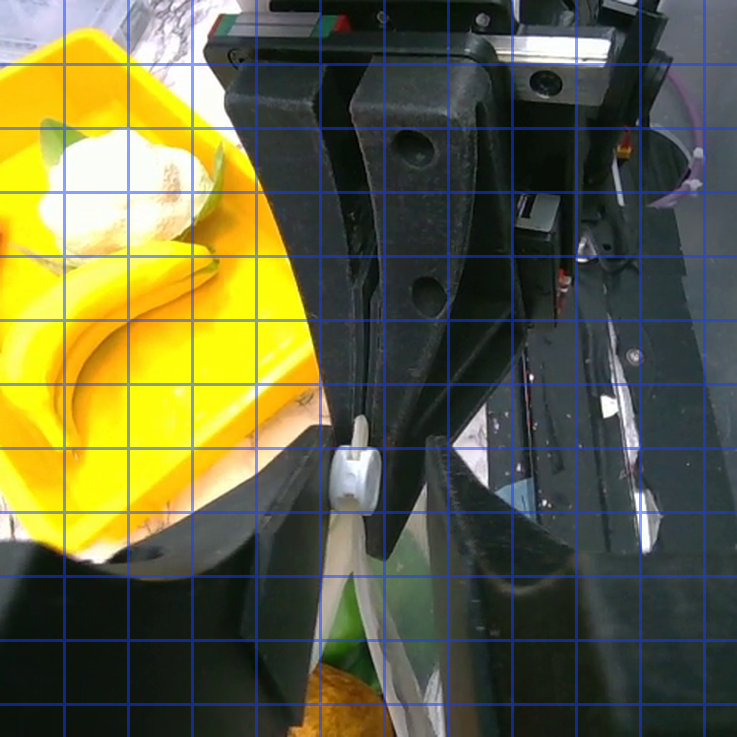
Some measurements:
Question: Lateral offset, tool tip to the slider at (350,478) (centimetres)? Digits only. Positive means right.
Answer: -0.5

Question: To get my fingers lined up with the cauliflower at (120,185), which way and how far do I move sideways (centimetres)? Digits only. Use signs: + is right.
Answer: -17.7

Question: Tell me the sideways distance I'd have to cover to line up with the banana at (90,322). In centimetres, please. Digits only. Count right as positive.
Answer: -19.2

